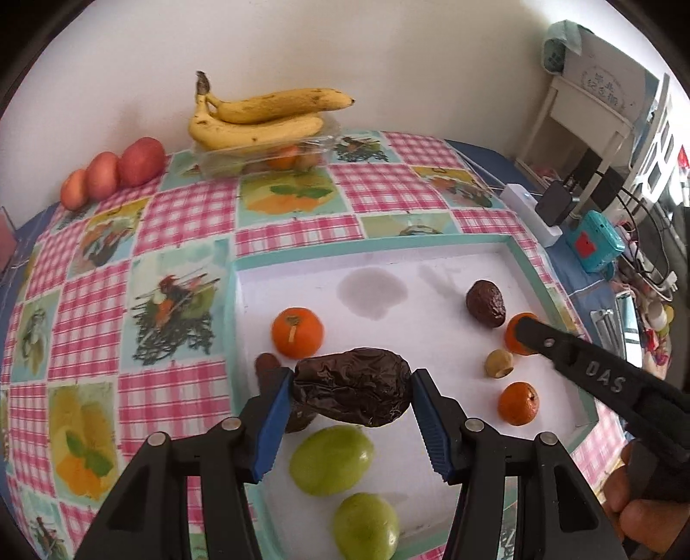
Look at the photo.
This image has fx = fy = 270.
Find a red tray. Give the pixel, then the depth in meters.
I can't spot any red tray.
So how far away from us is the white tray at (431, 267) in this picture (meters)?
0.249 m
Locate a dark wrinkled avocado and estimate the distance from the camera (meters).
(354, 386), 0.112 m
